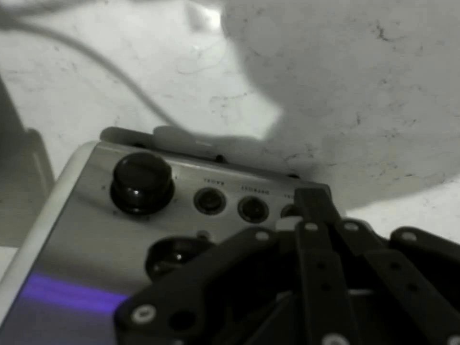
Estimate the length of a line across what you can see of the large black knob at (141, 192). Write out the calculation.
Actual size: about 3.1 cm
Opposite edges: (139, 215), (146, 152)
Size in pixels = sqrt((146 - 139)^2 + (215 - 152)^2) = 63 px
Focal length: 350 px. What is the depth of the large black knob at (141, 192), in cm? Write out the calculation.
Depth = focal length * actual size / size in pixels = 350 * 3.1 / 63 = 17.2 cm
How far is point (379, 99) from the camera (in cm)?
17.3
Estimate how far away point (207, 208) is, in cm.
18.0
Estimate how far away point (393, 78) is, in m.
0.164
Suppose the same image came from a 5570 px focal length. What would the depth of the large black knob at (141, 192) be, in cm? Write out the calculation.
Depth = focal length * actual size / size in pixels = 5570 * 3.1 / 63 = 274.1 cm
